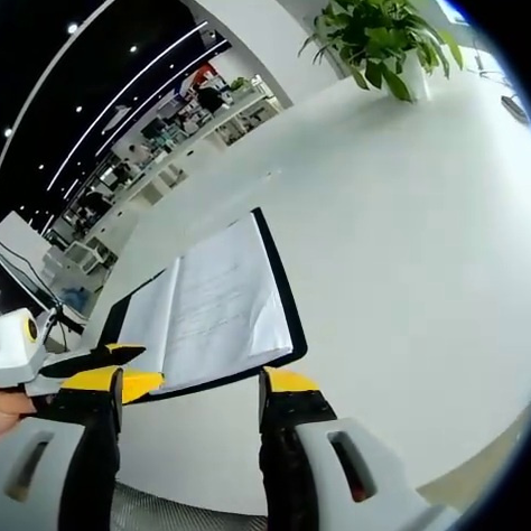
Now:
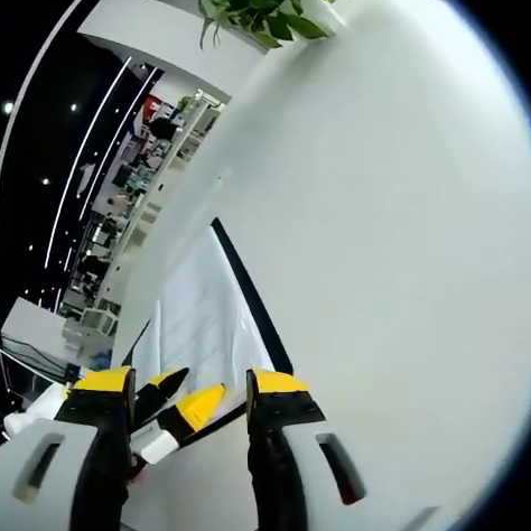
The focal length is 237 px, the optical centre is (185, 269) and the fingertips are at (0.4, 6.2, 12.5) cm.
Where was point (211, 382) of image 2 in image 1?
[227, 342]
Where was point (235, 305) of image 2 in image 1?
[267, 285]
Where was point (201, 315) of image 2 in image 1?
[227, 284]
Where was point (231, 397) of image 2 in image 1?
[247, 357]
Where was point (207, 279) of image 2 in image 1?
[240, 257]
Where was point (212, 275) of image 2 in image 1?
[245, 254]
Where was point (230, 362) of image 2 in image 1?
[251, 328]
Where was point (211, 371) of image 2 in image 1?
[229, 332]
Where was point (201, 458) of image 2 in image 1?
[204, 407]
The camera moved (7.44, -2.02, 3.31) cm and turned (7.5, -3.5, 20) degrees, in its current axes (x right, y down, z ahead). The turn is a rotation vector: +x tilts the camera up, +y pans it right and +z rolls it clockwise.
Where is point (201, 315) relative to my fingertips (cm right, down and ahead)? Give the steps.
Same point in image 1: (227, 284)
Lens distortion: small
Without the rotation = (227, 284) rotated by (-7.5, 3.5, -20) degrees = (251, 297)
Shift in x = 251 - 201 = 50 px
Pixels from centre = 251 - 185 = 66 px
Depth = (focal length * move right - pixels from centre * move ahead) / shift = (237 * 7.44 - 66 * 3.31) / 50 = (1763.28 - 218.46) / 50 = 1544.82 / 50 = 30.9 cm
Right of the camera = (x - centre x) * depth / focal length = (201 - 185) * 30.9 / 237 = 2.1 cm
Down from the camera = (y - centre y) * depth / focal length = (315 - 269) * 30.9 / 237 = 6.0 cm
From the fingertips = (right, down, depth) - fingertips = (2.1, 6.0, 30.9) - (0.4, 6.2, 12.5) = (1.7, -0.2, 18.4) cm
Would closing now pinch that exact spot? no
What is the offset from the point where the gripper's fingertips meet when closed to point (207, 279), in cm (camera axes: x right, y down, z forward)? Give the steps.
Same point in image 1: (240, 257)
Lens distortion: small
Without the rotation = (240, 257) rotated by (-7.5, 3.5, -20) degrees = (253, 267)
Shift in x = 253 - 207 = 46 px
Pixels from centre = 253 - 185 = 68 px
Depth = (focal length * move right - pixels from centre * move ahead) / shift = (237 * 7.44 - 68 * 3.31) / 46 = (1763.28 - 225.08) / 46 = 1538.2 / 46 = 33.4 cm
Right of the camera = (x - centre x) * depth / focal length = (207 - 185) * 33.4 / 237 = 3.1 cm
Down from the camera = (y - centre y) * depth / focal length = (279 - 269) * 33.4 / 237 = 1.4 cm
From the fingertips = (right, down, depth) - fingertips = (3.1, 1.4, 33.4) - (0.4, 6.2, 12.5) = (2.7, -4.8, 20.9) cm
Would closing now pinch that exact spot? no
